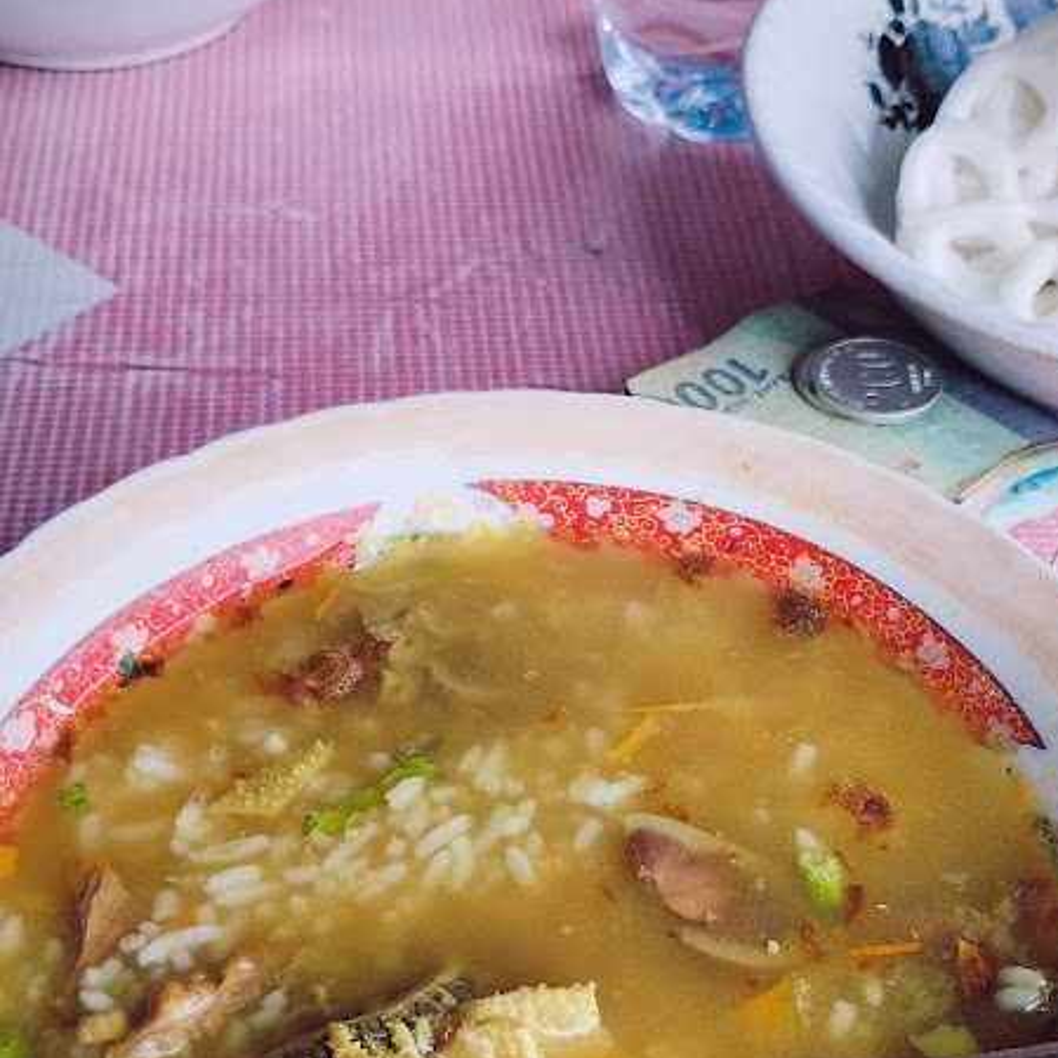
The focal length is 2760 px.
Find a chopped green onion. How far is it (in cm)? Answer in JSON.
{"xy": [364, 797], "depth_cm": 39.5}
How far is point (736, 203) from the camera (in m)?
0.541
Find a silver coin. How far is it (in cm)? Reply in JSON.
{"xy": [868, 380], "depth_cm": 47.8}
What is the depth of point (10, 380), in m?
0.483
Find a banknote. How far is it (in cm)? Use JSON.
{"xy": [924, 446], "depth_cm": 46.9}
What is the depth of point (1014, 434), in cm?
47.4
